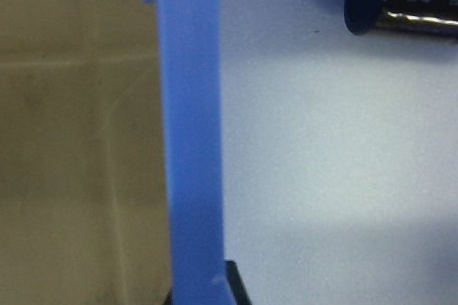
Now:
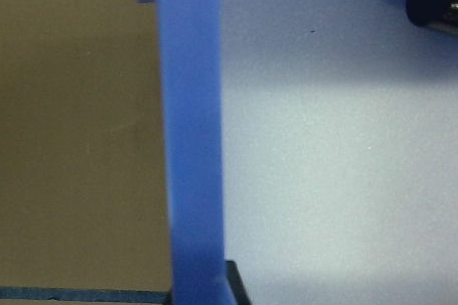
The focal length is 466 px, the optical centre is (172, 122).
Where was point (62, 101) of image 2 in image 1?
out of view
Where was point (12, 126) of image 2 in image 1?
out of view
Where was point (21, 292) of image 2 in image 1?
out of view
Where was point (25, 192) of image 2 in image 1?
out of view
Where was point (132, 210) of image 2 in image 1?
[8, 259]
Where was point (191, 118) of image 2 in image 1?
moved
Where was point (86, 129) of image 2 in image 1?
out of view
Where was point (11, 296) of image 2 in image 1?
out of view
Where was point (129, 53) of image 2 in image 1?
out of view
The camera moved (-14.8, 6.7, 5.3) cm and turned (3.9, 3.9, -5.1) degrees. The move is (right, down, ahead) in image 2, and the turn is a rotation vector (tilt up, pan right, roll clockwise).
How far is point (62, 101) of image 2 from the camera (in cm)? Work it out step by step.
In image 1: out of view, so can't triangulate
Depth ≈ 30.5 cm
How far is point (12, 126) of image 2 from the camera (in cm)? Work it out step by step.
In image 1: out of view, so can't triangulate
Depth ≈ 30.8 cm
